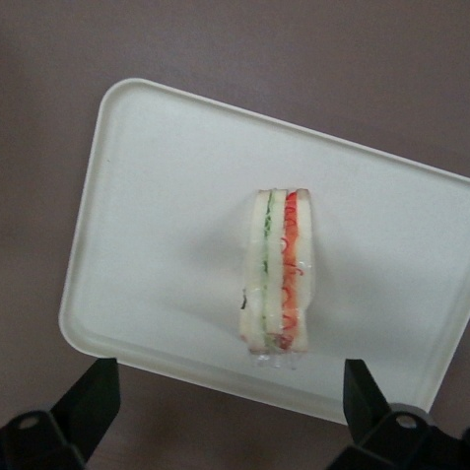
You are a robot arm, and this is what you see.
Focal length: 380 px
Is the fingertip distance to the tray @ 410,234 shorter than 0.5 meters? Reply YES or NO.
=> YES.
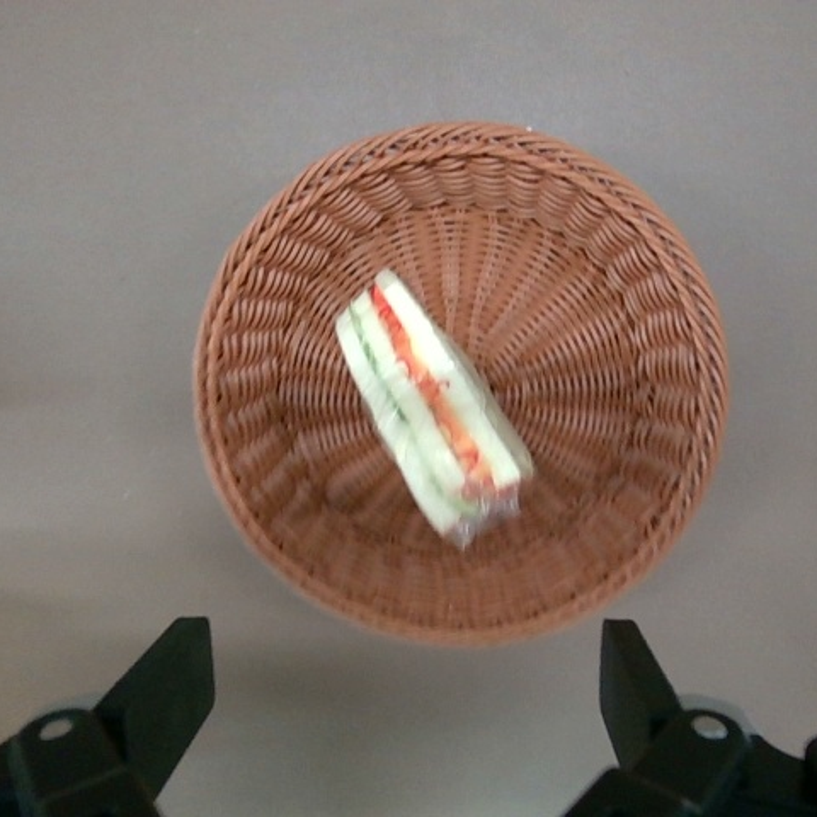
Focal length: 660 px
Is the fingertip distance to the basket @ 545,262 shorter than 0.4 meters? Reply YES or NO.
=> YES.
